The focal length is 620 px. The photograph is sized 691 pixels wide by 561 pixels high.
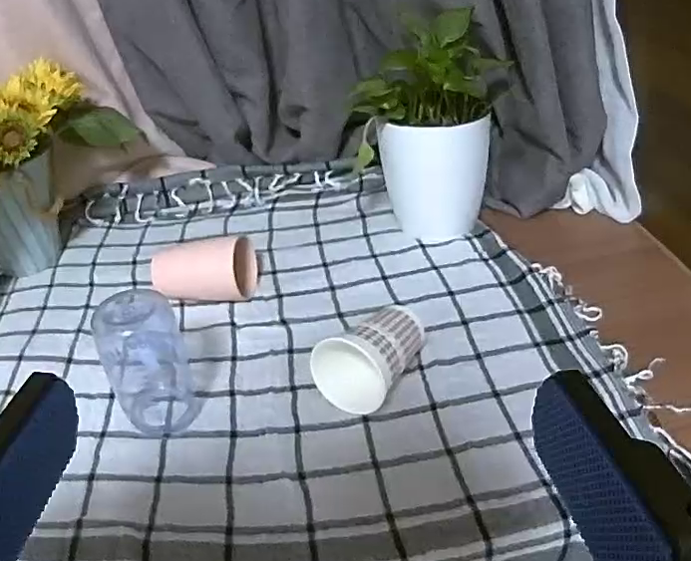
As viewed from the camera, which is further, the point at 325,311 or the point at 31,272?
the point at 31,272

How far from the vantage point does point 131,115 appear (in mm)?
848

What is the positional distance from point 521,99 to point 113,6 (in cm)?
56.2

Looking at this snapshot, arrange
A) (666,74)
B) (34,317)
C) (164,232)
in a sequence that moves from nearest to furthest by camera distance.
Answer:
(666,74) < (34,317) < (164,232)

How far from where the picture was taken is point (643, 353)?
54.0cm

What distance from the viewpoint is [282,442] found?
49.4cm

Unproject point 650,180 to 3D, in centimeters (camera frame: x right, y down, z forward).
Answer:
(38.7, -11.5, 69.9)

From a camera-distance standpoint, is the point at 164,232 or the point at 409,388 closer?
the point at 409,388

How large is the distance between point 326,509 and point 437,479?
0.281 feet

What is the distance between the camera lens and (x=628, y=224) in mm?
746

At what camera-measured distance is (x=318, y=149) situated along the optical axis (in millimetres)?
859

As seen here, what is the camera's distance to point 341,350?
1.643 ft

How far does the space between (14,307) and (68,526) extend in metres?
0.371

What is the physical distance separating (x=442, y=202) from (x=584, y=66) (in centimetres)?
24.7

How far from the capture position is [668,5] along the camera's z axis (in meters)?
0.569

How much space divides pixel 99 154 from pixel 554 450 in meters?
0.853

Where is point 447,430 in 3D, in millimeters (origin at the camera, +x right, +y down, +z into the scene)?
(83, 124, 488)

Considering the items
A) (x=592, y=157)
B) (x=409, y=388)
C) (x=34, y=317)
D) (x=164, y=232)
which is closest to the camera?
(x=409, y=388)

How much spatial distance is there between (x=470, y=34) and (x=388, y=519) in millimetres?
577

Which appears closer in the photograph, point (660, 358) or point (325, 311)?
point (660, 358)

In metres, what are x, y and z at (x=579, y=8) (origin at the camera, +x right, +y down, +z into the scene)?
(0.285, -0.314, 0.641)

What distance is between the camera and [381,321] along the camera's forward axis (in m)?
0.529

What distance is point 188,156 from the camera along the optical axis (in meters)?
0.906
